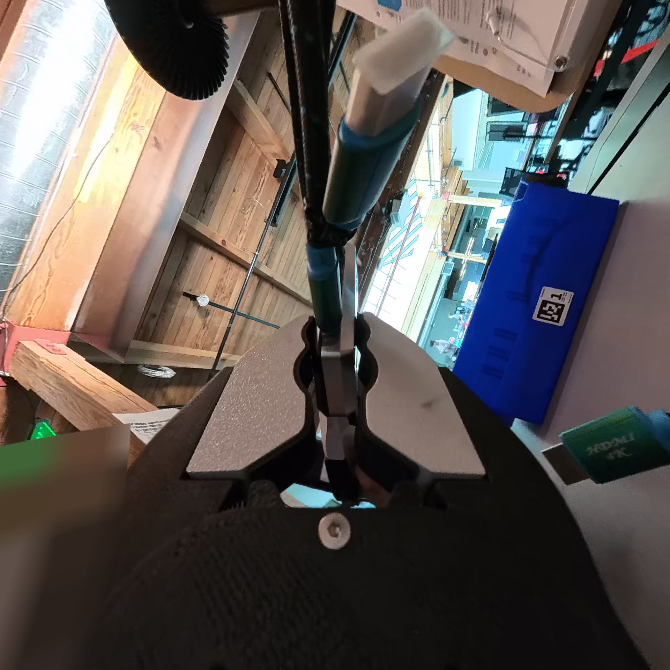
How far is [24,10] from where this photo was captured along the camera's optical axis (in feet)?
3.69

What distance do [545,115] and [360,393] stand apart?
13.966ft

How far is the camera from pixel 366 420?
0.07m

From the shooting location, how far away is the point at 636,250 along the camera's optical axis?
0.785 feet

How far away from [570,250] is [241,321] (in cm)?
376.6

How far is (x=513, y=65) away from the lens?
0.29 metres

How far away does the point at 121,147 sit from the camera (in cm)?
164.7

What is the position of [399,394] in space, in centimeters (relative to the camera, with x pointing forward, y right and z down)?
(8.3, 1.9, 1.8)

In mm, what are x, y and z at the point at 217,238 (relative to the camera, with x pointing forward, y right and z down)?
(2728, -1140, -937)

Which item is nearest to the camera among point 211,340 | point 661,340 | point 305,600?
point 305,600

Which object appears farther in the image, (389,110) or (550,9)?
(550,9)

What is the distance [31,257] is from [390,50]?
2140mm

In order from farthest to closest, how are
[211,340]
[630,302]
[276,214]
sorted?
[211,340] > [276,214] > [630,302]

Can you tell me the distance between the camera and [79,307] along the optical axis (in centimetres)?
169.2

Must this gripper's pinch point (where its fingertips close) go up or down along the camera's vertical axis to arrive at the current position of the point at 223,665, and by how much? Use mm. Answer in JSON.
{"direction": "down", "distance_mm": 52}

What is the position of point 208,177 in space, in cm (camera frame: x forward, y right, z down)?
(276.5, -124.4, -155.0)

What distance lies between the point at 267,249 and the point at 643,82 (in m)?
3.73

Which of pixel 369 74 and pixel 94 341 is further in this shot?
pixel 94 341

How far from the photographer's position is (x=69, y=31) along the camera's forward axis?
1.19m

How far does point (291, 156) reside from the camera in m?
3.25

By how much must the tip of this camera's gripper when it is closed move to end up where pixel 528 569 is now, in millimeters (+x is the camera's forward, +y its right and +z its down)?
(-99, 31, 46)

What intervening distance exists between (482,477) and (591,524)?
0.19 m

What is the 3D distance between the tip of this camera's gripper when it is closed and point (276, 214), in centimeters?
338.9

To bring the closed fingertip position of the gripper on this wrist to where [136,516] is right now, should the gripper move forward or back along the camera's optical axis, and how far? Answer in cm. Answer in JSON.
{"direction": "back", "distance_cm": 8.9}

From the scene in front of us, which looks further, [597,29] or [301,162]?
[597,29]

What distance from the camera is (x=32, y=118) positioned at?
1177 mm

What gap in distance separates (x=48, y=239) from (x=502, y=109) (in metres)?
3.26
